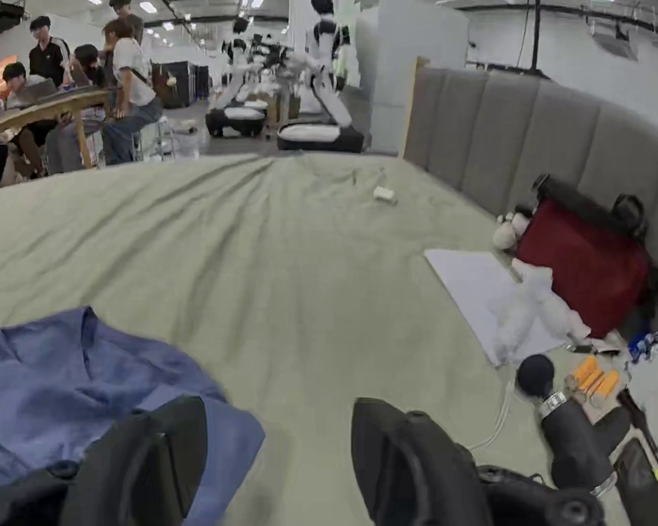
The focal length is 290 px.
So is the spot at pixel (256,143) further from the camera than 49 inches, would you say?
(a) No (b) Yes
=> (b) Yes
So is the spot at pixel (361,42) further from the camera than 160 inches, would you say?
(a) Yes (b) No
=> (b) No
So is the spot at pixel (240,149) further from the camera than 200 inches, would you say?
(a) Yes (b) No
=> (b) No
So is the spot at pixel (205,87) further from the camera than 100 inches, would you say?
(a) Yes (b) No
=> (a) Yes
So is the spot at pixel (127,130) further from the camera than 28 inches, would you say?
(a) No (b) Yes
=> (b) Yes
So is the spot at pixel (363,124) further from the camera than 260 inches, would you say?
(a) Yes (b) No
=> (b) No
